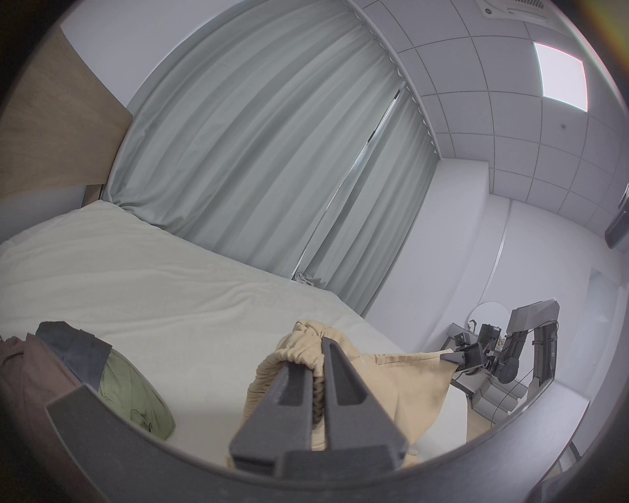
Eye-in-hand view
Which of the spot at (263,99) and the spot at (359,311) is the camera farther from?
the spot at (359,311)

Which is closer to where the photo was taken from, the spot at (337,143) or the spot at (237,195)?
the spot at (237,195)

Distance of the spot at (214,190) from the lens?
approx. 35.7 inches

